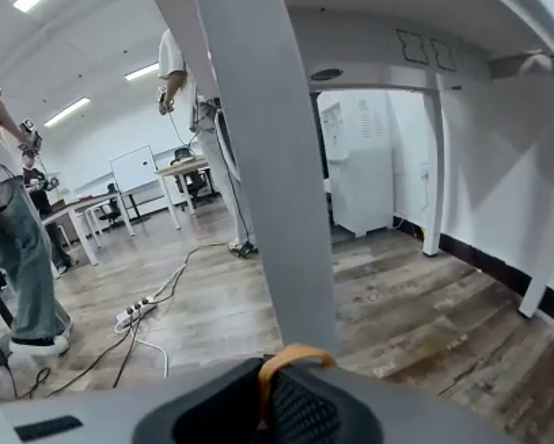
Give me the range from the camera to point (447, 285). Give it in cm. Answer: approximately 61.2 centimetres
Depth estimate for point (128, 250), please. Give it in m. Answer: approximately 2.062 metres
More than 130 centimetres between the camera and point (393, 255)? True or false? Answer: false
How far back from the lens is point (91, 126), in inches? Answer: approximately 147.8 inches
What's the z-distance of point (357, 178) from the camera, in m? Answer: approximately 1.095 metres
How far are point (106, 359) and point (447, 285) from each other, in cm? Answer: approximately 133.1 centimetres
